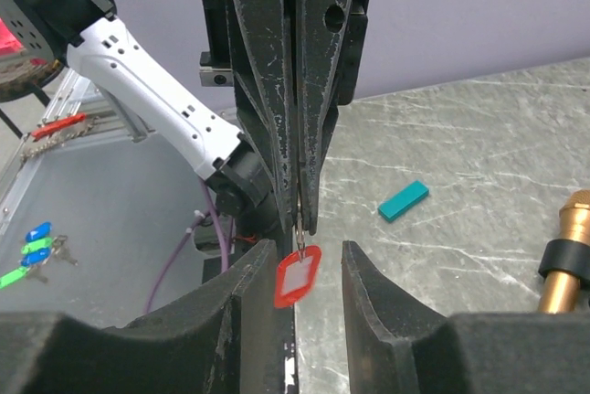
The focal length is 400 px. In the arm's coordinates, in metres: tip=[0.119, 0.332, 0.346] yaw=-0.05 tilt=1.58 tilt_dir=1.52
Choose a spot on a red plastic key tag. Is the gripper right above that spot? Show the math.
Red plastic key tag: pixel (297, 271)
Where the gripper would land: below the image
Offset right in the image ~ -0.007 m
Offset up in the image ~ 0.002 m
Image right, in the arm's axes = (cos(yaw), sin(yaw)) = (cos(-0.05), sin(-0.05)) = (0.999, -0.050)
Image up, in the arm's axes = (-sin(yaw), cos(yaw)) = (0.050, 0.999)
Move = offset right * image right + offset up * image up = -0.007 * (0.999, -0.050) + 0.002 * (0.050, 0.999) = (-0.007, 0.002) m
Goal = tip + move = (0.119, 0.332) + (-0.007, 0.002) = (0.112, 0.334) m
Length of the move = sqrt((-0.007)**2 + 0.002**2) = 0.007 m
Lined up (within 0.02 m)? 0.007 < 0.02, so yes
